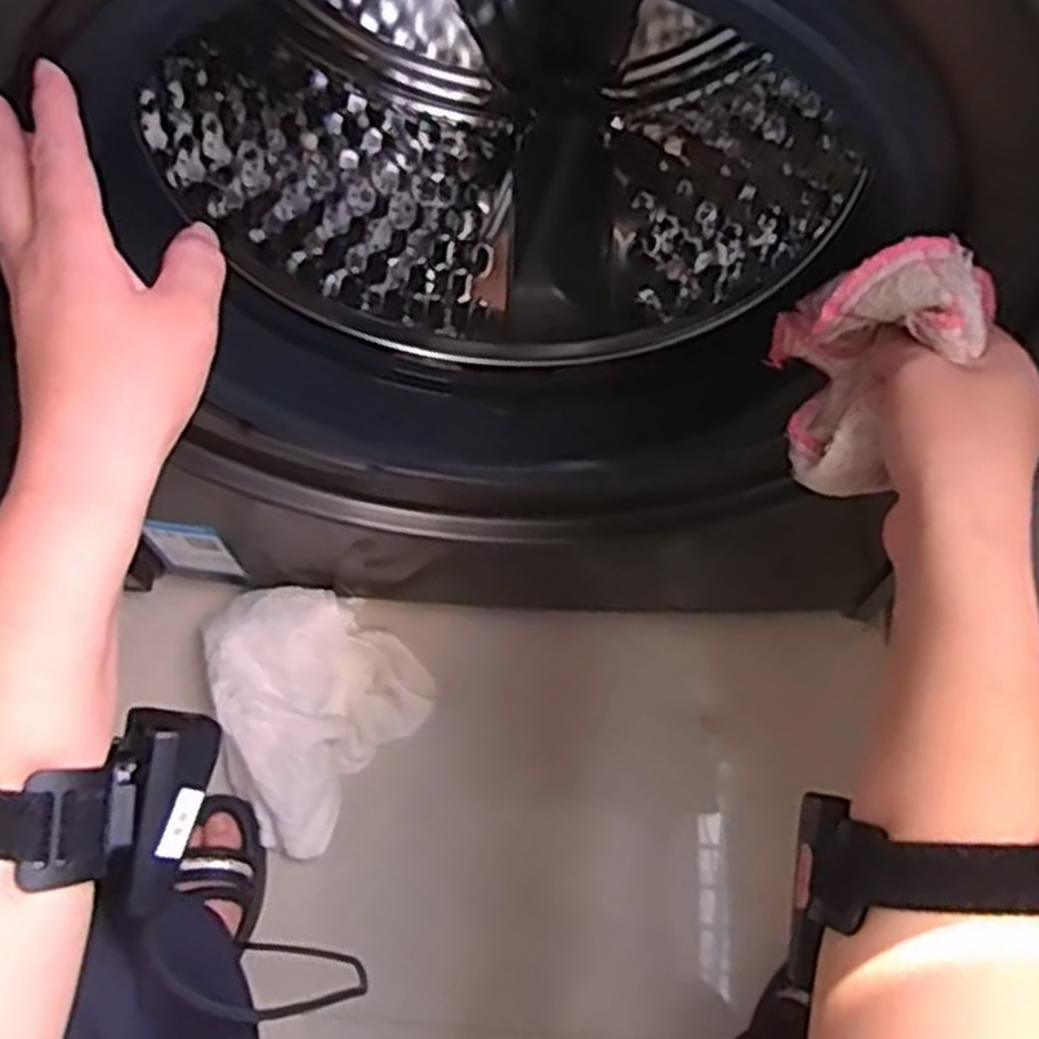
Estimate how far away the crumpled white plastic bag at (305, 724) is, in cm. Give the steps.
Edges: (303, 587), (303, 861)
True size ≈ 22.4 cm
Size in the image = 861 − 587 = 274 px
Focal length ≈ 1000 px
Distance from the camera = focal length × true size ÷ size in the image = 1000 × 22.4 ÷ 274 = 81.8 cm
